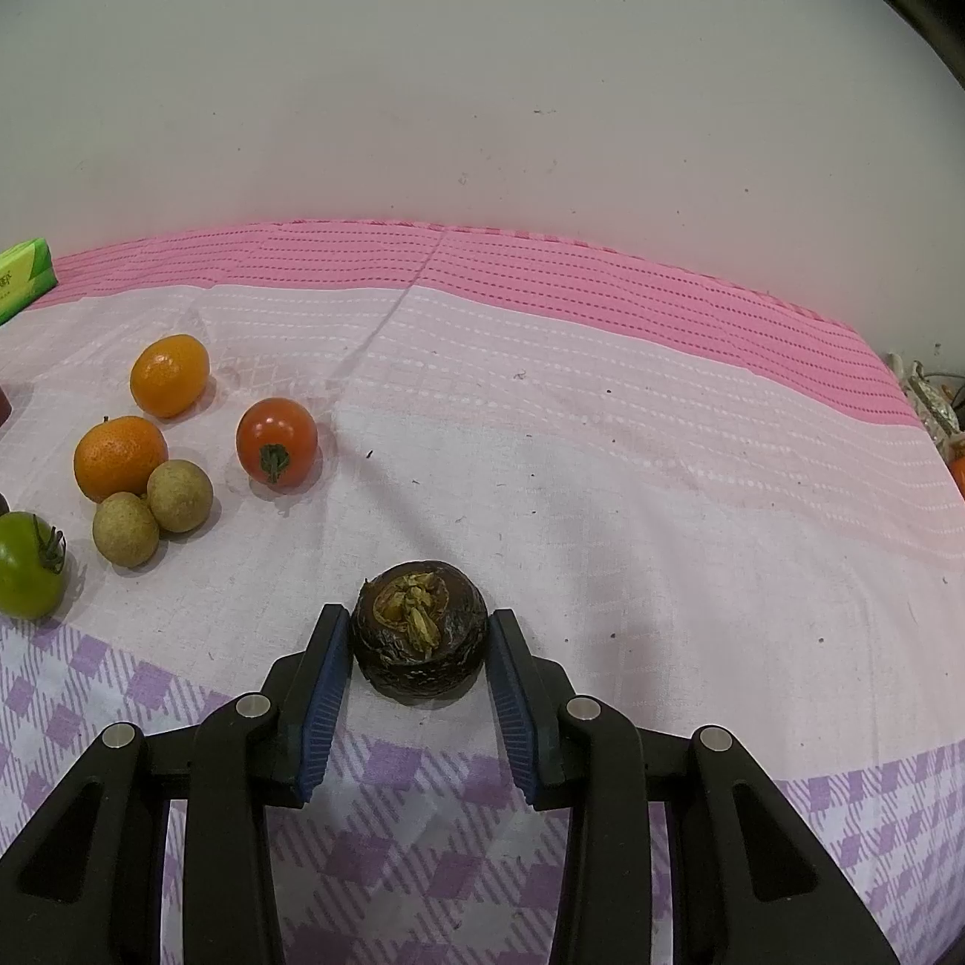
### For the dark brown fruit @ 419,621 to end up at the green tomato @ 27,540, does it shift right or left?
left

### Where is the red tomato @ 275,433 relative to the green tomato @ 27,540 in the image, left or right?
right

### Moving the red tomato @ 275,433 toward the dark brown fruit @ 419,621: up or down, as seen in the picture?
down

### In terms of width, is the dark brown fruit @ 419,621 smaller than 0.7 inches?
nope

